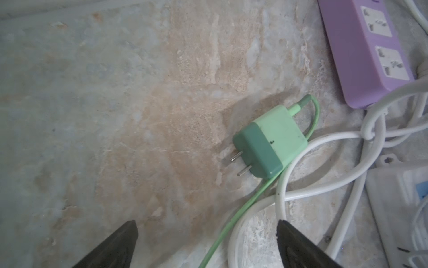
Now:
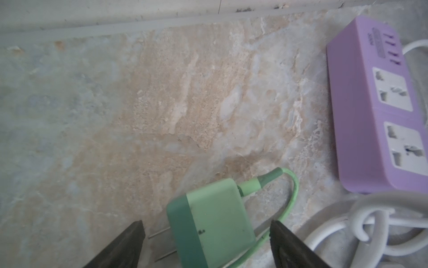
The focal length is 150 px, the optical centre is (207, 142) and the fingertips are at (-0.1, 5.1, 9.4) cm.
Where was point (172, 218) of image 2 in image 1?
[249, 138]
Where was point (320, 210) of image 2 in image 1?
[334, 127]
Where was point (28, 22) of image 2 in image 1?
out of view
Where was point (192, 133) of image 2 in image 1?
[229, 81]
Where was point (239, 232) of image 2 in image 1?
[296, 138]
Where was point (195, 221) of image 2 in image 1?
[266, 135]
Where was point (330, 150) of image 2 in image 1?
[333, 81]
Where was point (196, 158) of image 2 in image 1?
[237, 100]
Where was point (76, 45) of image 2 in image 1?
[112, 15]
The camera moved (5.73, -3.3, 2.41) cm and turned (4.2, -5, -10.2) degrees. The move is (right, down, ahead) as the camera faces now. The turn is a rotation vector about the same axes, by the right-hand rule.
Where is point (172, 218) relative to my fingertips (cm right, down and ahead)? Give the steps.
Match in image 1: (249, 138)
Lens distortion: small
Without the rotation = (249, 138) rotated by (-4.2, 5, 10.2) degrees = (263, 158)
Shift in x = 263 − 172 = 91 px
Pixels from centre = 263 − 207 = 56 px
Depth = (focal length × move right − pixels from centre × move ahead) ÷ shift = (150 × 5.73 − 56 × 2.41) ÷ 91 = (859.5 − 134.96) ÷ 91 = 724.54 ÷ 91 = 8.0 cm
Right of the camera ≈ -1.8 cm
Down from the camera ≈ 3.8 cm
From the fingertips = (right, down, depth) − fingertips = (-1.8, 3.8, 8.0) − (-0.1, 5.1, 9.4) = (-1.7, -1.3, -1.4) cm
Would the fingertips close on that exact spot? no
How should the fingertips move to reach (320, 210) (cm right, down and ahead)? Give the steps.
Match in image 1: (334, 127)
Lens distortion: small, but non-square pixels can throw off triangulation
Depth ≈ 13.0 cm
Right of the camera ≈ 9.9 cm
Down from the camera ≈ 5.5 cm
From the fingertips = (right, down, depth) − fingertips = (9.9, 5.5, 13.0) − (-0.1, 5.1, 9.4) = (10.0, 0.4, 3.6) cm
Would the fingertips close on that exact spot? no
